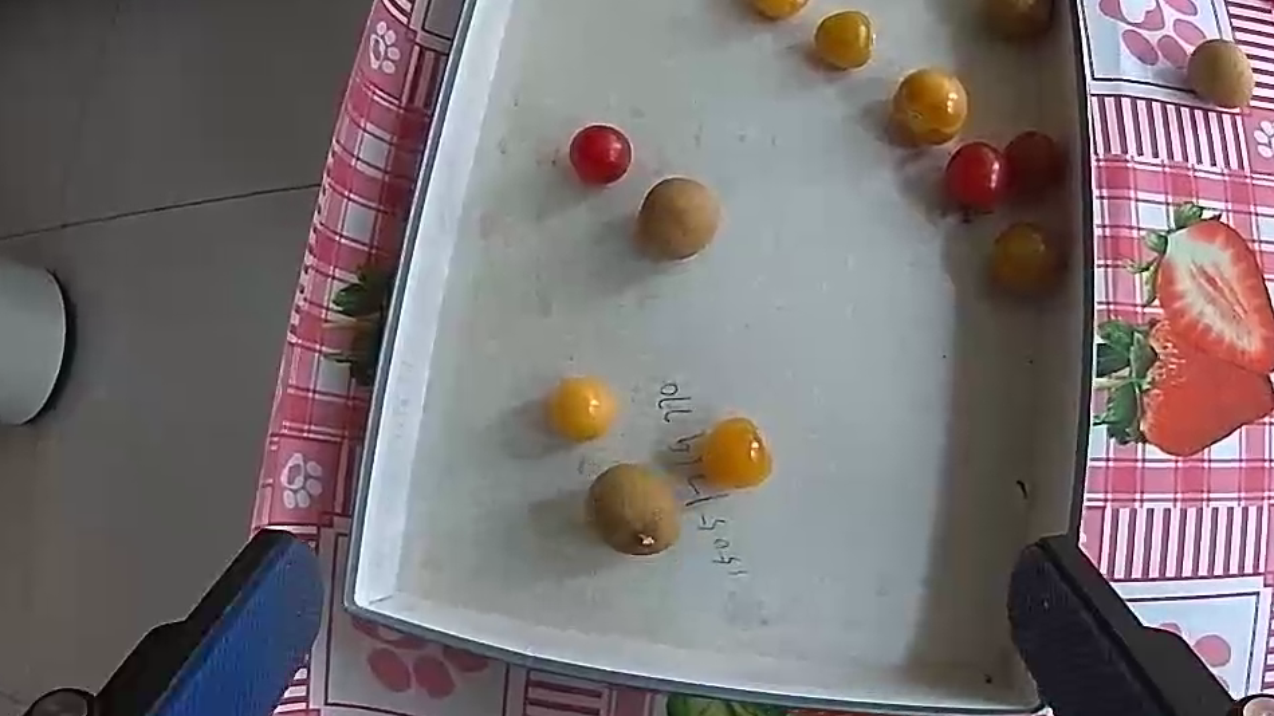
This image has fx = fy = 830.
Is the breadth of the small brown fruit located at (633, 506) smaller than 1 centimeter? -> No.
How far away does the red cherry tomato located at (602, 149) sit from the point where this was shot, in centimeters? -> 26.4 centimeters.
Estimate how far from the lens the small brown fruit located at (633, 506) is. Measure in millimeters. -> 234 millimeters.
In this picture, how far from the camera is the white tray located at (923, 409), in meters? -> 0.248 meters.
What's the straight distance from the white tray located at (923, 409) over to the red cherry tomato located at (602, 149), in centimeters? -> 13.1 centimeters.
